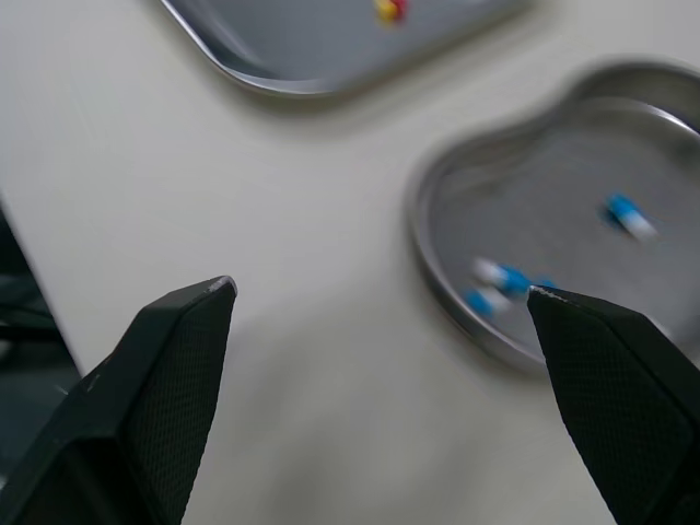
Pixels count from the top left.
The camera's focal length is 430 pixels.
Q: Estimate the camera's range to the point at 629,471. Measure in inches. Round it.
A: roughly 3 inches
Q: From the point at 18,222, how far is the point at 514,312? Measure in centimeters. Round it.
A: roughly 20 centimeters
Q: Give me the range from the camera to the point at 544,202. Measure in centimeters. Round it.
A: roughly 18 centimeters
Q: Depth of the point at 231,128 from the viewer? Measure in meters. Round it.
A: roughly 0.19 meters
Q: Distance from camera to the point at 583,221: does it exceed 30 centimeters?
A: no
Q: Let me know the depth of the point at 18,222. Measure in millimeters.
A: roughly 169 millimeters
